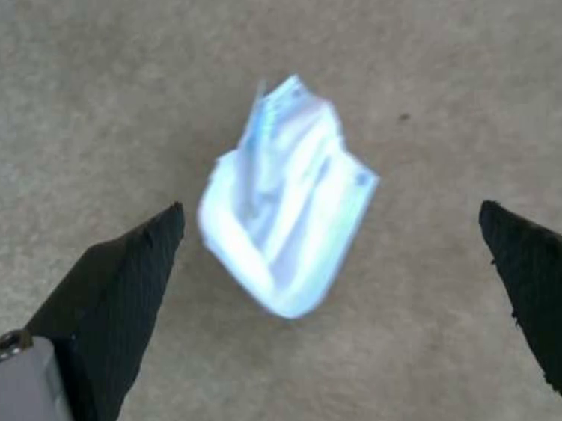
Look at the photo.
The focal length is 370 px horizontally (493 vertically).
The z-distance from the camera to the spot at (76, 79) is 23.0 centimeters.
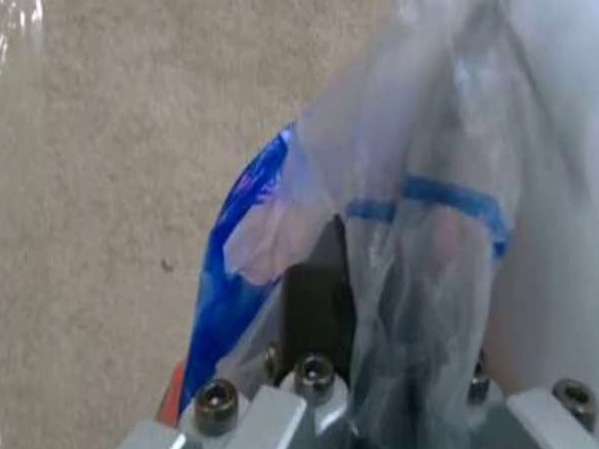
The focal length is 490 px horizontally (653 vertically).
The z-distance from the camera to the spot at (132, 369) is 42.5 centimeters.
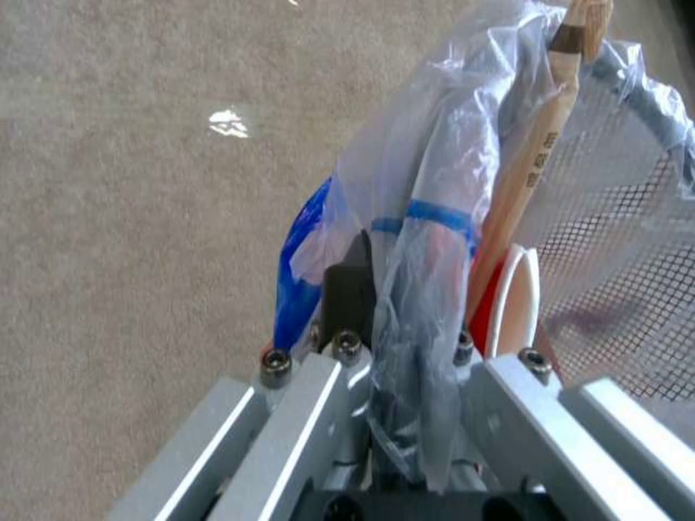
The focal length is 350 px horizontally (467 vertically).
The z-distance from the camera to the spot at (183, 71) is 48.5 centimeters.
